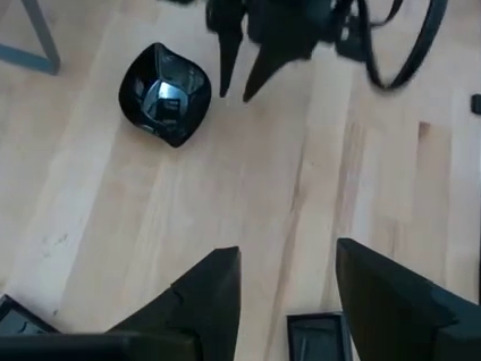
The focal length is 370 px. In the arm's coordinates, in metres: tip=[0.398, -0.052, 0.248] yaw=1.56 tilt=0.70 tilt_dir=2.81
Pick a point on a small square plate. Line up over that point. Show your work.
Small square plate: at (317, 349)
Going straight down, the gripper lands at: (194, 287)
Offset right in the image ≈ 0.116 m
Offset up in the image ≈ -0.055 m
Image right, in the arm's axes = (cos(yaw), sin(yaw)) = (cos(1.56), sin(1.56)) = (0.011, 1.000)
Image up, in the arm's axes = (-sin(yaw), cos(yaw)) = (-1.000, 0.011)
Move = offset right * image right + offset up * image up = 0.116 * (0.011, 1.000) + (-0.055) * (-1.000, 0.011) = (0.056, 0.115) m
Goal = tip + move = (0.398, -0.052) + (0.056, 0.115) = (0.454, 0.063) m
Length of the move = sqrt(0.056^2 + 0.115^2) = 0.128 m
Lined up to begin with (within 0.02 m)? 0.128 >= 0.02, so no
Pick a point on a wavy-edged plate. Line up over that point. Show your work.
Wavy-edged plate: at (165, 90)
Going straight down, the gripper lands at: (194, 287)
Offset right in the image ≈ -0.041 m
Offset up in the image ≈ 0.175 m
Image right, in the arm's axes = (cos(yaw), sin(yaw)) = (cos(1.56), sin(1.56)) = (0.011, 1.000)
Image up, in the arm's axes = (-sin(yaw), cos(yaw)) = (-1.000, 0.011)
Move = offset right * image right + offset up * image up = -0.041 * (0.011, 1.000) + 0.175 * (-1.000, 0.011) = (-0.175, -0.039) m
Goal = tip + move = (0.398, -0.052) + (-0.175, -0.039) = (0.223, -0.091) m
Length of the move = sqrt((-0.175)^2 + (-0.039)^2) = 0.179 m
Lined up to begin with (within 0.02 m)? 0.179 >= 0.02, so no
